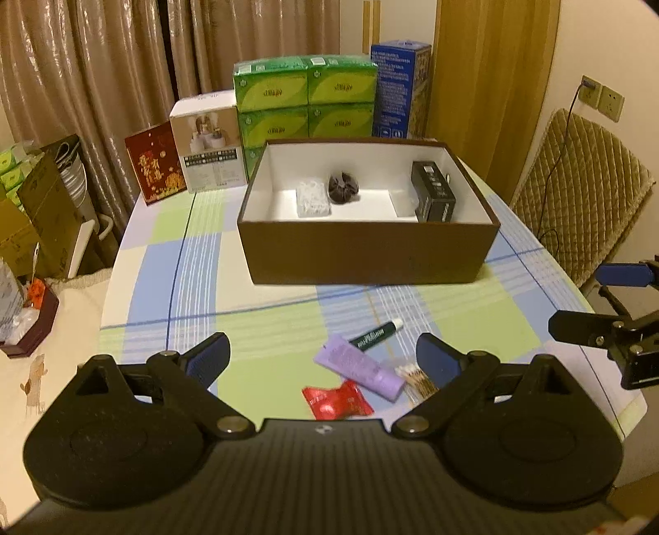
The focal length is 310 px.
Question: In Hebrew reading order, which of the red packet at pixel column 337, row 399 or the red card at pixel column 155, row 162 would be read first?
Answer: The red packet

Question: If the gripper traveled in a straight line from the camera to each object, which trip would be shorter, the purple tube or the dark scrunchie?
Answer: The purple tube

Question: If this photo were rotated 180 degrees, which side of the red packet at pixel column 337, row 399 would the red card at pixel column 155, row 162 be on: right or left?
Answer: Right

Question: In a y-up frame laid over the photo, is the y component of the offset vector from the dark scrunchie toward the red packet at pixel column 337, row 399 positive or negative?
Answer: Negative

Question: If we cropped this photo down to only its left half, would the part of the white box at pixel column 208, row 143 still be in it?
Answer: Yes

